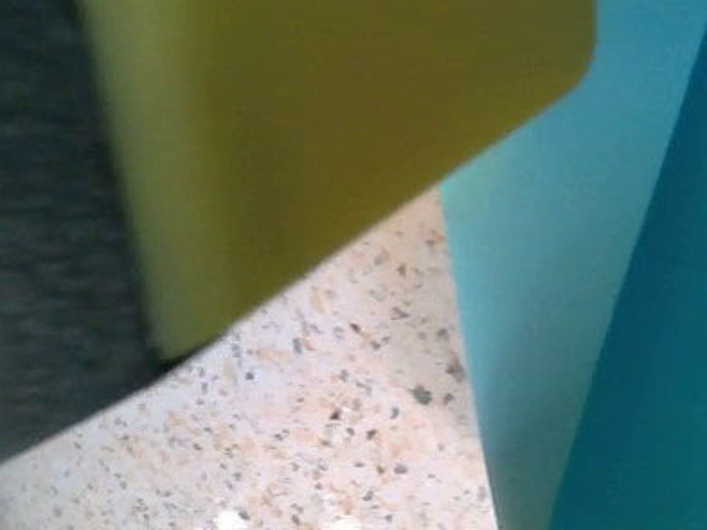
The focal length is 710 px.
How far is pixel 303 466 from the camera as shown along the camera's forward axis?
0.470ft

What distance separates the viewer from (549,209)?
0.092 m

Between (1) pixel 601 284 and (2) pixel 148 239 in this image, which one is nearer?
(2) pixel 148 239

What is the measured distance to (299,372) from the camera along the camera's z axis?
0.452 ft

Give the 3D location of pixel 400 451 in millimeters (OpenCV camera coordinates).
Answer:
(8, 33, 122)

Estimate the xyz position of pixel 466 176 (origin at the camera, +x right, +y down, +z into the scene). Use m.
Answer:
(0.016, -0.012, 0.101)

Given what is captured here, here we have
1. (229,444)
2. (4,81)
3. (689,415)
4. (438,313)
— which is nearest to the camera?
(4,81)

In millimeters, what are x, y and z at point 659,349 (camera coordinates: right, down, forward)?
(38, 10, 85)

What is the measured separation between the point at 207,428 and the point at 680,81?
12.8 centimetres

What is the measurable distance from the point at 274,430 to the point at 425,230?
0.063m

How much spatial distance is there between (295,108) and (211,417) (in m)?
0.140

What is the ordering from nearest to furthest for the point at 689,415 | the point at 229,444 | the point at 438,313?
1. the point at 689,415
2. the point at 438,313
3. the point at 229,444

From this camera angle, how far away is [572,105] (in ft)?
0.288

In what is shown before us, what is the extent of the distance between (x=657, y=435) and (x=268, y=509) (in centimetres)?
9.5

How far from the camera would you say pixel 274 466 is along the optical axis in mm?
151

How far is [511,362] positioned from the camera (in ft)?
0.332

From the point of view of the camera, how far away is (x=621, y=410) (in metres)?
0.090

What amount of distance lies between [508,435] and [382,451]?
0.029 m

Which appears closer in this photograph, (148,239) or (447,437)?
(148,239)

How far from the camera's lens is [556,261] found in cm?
9.3

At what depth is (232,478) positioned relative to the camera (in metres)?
0.163
